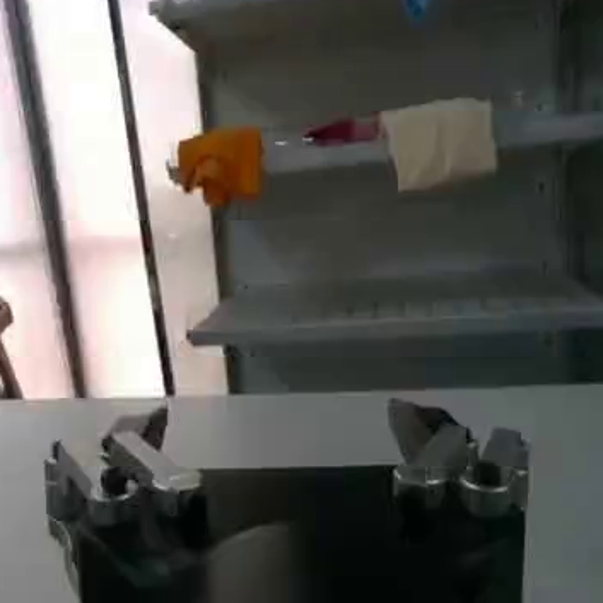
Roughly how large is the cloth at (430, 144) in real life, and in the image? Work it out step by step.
Physical span ≈ 19.4 cm
Edges: (389, 153), (493, 132)
Span in the image = √((493 - 389)² + (153 - 132)²) = 106 px
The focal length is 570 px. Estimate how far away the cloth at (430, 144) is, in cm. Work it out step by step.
Distance = focal length × physical span / span in the image = 570 × 19.4 / 106 = 104.3 cm
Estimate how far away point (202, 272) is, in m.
1.822
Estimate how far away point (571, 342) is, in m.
1.405
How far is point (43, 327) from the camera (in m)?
2.099
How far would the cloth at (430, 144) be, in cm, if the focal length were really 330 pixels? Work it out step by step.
Distance = focal length × physical span / span in the image = 330 × 19.4 / 106 = 60.4 cm
